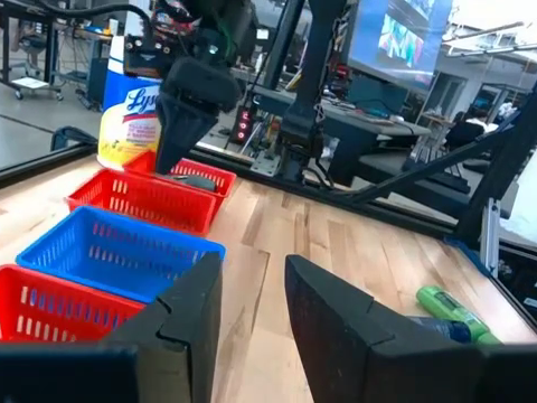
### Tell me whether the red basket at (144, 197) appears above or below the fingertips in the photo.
above

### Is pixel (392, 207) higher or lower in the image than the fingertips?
higher

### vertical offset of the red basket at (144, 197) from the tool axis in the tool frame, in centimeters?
9.3 centimeters down

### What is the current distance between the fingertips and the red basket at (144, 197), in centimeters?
36.9 centimeters

